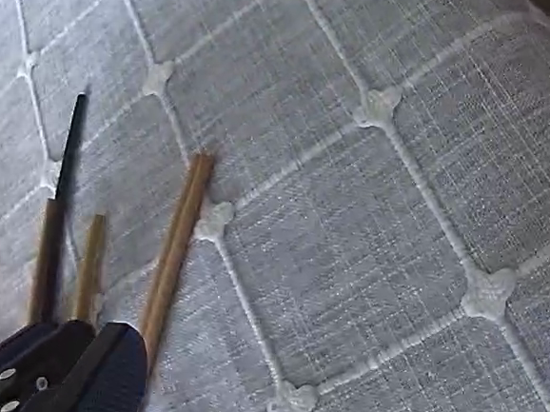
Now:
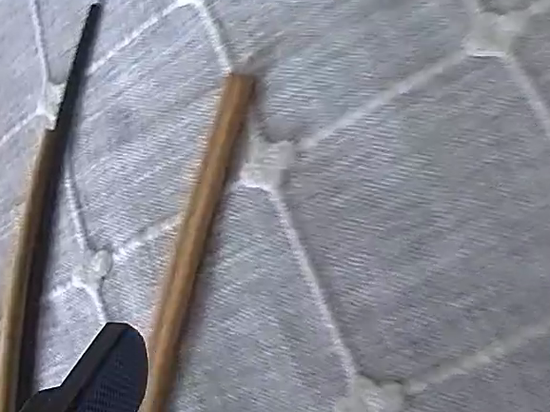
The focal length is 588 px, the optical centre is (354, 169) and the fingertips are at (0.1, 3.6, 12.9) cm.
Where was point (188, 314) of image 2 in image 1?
[160, 340]
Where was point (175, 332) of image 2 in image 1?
[152, 354]
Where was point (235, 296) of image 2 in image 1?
[194, 323]
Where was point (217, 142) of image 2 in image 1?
[184, 206]
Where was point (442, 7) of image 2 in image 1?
[338, 87]
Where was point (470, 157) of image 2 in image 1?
[359, 208]
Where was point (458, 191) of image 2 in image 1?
[350, 235]
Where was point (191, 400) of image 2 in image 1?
[166, 406]
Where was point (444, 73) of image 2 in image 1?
[339, 142]
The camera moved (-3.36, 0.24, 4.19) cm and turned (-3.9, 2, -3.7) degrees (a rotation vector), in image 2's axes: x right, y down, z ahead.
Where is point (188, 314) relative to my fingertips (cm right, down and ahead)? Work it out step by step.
Match in image 1: (160, 340)
Lens distortion: too large to triangulate
Depth by eye ~ 15.8 cm
Right of the camera ~ -4.7 cm
Down from the camera ~ 4.1 cm
From the fingertips = (right, down, depth) - fingertips = (-4.7, 4.1, 15.8) - (0.1, 3.6, 12.9) = (-4.8, 0.5, 2.9) cm
Between the fingers? no
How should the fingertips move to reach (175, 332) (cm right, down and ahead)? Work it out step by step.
Match in image 1: (152, 354)
Lens distortion: too large to triangulate
Depth by eye ~ 15.7 cm
Right of the camera ~ -5.1 cm
Down from the camera ~ 4.6 cm
From the fingertips = (right, down, depth) - fingertips = (-5.1, 4.6, 15.7) - (0.1, 3.6, 12.9) = (-5.2, 1.0, 2.8) cm
Between the fingers? no
